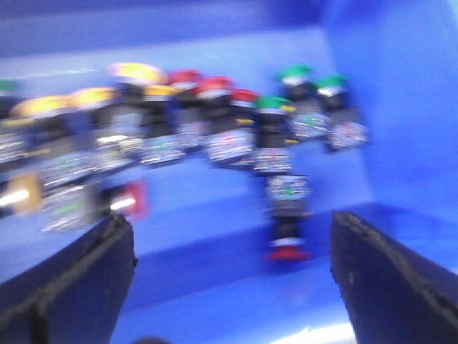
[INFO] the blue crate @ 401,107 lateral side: Right.
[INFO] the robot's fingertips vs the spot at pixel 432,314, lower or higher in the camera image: Higher.
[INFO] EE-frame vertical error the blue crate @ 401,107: Up: 3 mm.
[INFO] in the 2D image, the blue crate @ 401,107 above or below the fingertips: Above.
